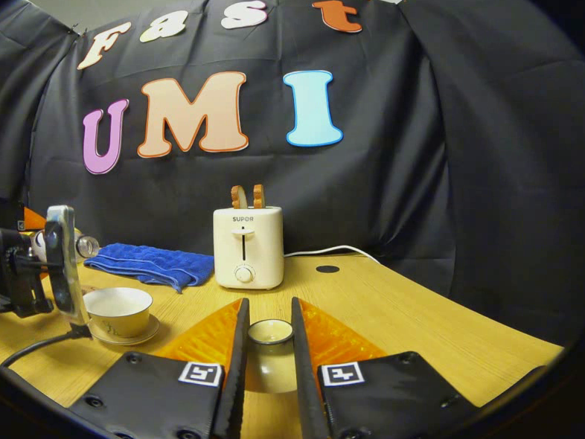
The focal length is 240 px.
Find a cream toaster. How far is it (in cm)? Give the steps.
Position in the image: (248, 247)
Edges: (213, 238), (283, 236)
Size in the image = sqrt((283 - 213)^2 + (238 - 236)^2) = 70 px
Physical size: about 13.6 cm
Depth = focal length * physical size / size in the image = 240 * 13.6 / 70 = 46.6 cm
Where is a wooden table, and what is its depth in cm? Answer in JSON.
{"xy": [392, 325], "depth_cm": 25.1}
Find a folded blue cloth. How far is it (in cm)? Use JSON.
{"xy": [150, 266], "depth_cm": 47.0}
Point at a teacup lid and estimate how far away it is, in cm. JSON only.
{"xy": [271, 340], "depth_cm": 10.9}
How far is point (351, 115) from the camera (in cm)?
67.5
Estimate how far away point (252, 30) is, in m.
0.75
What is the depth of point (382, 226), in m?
0.64
